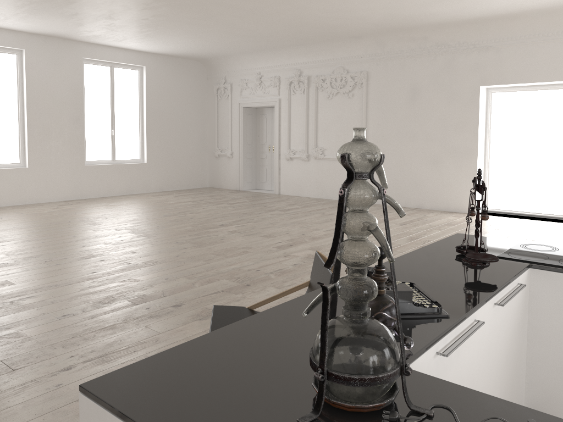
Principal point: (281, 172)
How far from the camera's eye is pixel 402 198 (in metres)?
11.0

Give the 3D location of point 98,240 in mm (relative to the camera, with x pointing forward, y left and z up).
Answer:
(7156, 2692, -1006)

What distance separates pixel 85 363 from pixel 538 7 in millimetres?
8820

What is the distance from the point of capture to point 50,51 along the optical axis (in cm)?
1120

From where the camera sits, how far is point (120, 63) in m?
12.7

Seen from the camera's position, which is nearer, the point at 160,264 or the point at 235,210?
the point at 160,264

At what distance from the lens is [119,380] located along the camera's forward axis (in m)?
1.25

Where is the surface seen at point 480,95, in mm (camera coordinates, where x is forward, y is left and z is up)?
(9815, -4025, 1541)

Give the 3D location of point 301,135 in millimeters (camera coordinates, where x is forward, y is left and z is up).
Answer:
(12704, -510, 960)

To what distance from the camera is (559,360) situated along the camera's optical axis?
7.87 ft

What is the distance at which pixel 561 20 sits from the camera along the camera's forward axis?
342 inches

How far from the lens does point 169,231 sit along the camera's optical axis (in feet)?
25.8

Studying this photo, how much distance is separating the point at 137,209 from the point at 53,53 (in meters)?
4.26

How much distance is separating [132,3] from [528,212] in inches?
333

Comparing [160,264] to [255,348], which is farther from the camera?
[160,264]

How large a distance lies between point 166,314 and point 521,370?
2.80 metres

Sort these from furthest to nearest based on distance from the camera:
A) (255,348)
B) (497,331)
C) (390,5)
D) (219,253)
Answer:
(390,5) → (219,253) → (497,331) → (255,348)

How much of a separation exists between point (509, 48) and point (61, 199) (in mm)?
10333

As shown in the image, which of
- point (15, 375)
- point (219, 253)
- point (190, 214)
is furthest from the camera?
point (190, 214)

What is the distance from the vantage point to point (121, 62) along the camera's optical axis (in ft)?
41.3

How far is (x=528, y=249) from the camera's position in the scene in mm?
2758

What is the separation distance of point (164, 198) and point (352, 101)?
5223 millimetres

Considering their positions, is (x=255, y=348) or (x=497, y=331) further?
(x=497, y=331)
